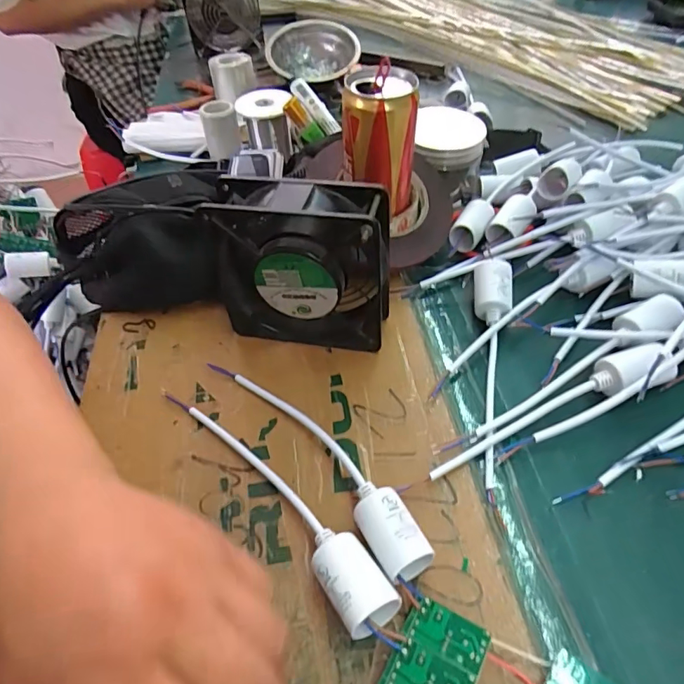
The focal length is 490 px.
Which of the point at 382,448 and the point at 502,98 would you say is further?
the point at 502,98

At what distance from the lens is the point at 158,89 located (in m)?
1.083

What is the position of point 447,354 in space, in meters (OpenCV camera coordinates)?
(0.081, 0.009, 0.375)

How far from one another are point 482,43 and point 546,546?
2.537 ft

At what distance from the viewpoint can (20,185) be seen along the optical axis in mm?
670

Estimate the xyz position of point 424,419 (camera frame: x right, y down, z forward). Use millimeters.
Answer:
(56, 53, 334)

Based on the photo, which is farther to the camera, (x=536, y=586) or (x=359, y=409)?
(x=359, y=409)

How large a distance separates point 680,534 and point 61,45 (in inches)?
52.35

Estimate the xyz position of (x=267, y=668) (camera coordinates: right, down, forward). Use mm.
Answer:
(-27, 118, 178)

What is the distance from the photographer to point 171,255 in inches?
15.65

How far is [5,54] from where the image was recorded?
105.9 cm

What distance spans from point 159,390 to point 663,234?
418mm

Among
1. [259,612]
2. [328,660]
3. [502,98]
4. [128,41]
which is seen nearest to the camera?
[259,612]

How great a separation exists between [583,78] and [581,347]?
1.709 feet

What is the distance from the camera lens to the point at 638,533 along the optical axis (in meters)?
0.279

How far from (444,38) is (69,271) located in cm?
69.5

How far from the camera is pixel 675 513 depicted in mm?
286

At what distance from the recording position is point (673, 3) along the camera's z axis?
830 millimetres

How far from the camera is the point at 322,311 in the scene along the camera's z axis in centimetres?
35.5

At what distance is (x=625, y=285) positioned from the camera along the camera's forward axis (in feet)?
1.303

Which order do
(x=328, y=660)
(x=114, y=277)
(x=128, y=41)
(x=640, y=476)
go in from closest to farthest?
(x=328, y=660) → (x=640, y=476) → (x=114, y=277) → (x=128, y=41)

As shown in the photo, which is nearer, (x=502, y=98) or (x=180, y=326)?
(x=180, y=326)

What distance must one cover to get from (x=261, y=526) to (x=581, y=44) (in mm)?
818
